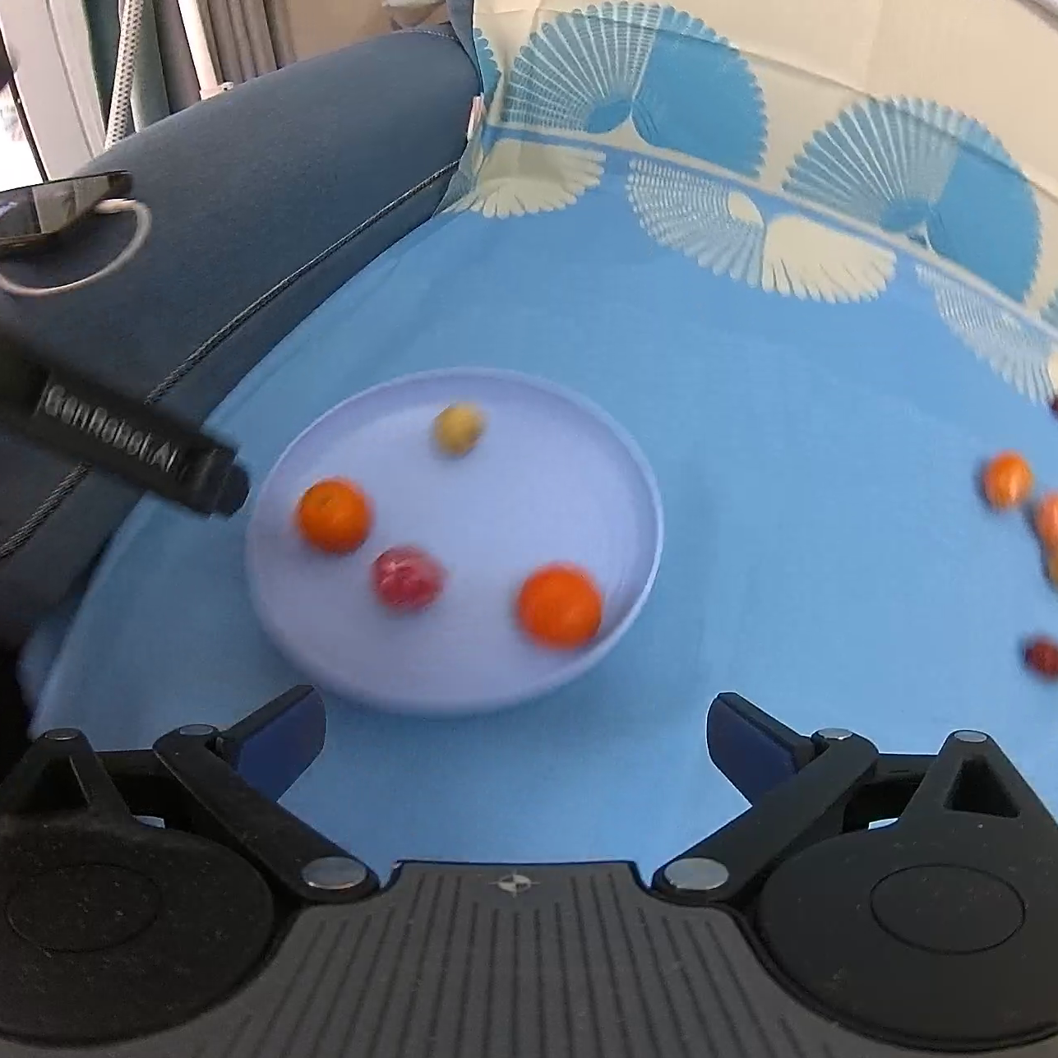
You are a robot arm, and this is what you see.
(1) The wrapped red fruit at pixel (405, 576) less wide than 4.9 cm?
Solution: yes
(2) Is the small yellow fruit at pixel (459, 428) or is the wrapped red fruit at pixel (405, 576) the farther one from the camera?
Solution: the small yellow fruit
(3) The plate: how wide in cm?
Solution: 20 cm
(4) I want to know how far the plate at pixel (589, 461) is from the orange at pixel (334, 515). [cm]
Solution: 13 cm
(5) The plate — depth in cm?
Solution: 32 cm
